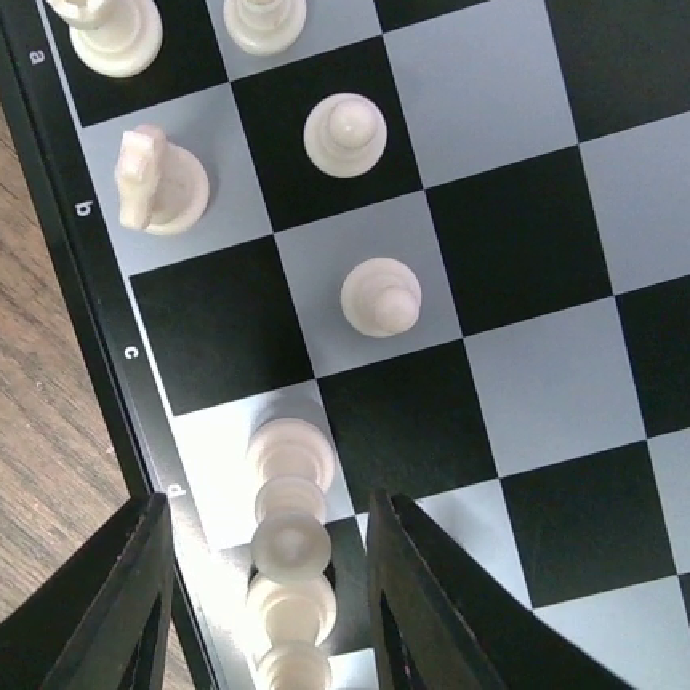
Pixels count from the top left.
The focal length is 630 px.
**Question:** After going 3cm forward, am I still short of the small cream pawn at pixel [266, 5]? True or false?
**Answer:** true

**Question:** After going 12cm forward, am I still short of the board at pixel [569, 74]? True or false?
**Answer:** false

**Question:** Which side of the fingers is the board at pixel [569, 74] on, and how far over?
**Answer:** right by 2.3in

